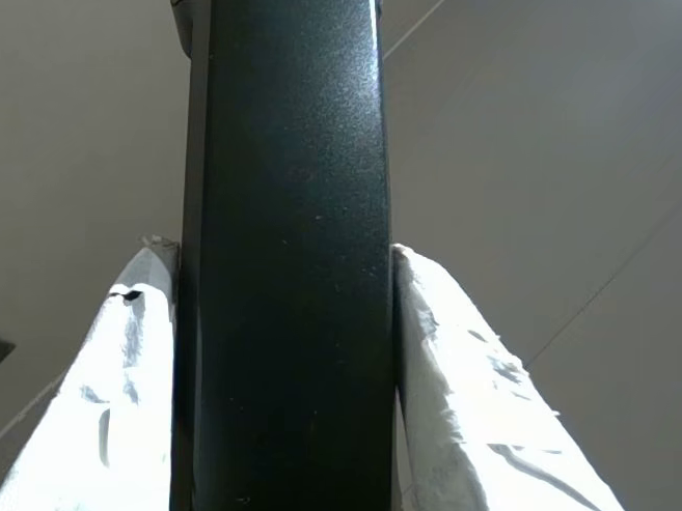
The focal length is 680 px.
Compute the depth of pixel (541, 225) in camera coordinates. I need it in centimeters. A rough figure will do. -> 105 centimeters
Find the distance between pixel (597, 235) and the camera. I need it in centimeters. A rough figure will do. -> 105 centimeters
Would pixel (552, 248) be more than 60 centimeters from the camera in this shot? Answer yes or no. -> yes
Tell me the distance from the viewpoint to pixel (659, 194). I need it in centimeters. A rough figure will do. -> 106 centimeters
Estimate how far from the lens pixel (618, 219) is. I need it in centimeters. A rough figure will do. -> 105 centimeters
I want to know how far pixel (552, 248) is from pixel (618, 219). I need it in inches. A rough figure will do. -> 4 inches
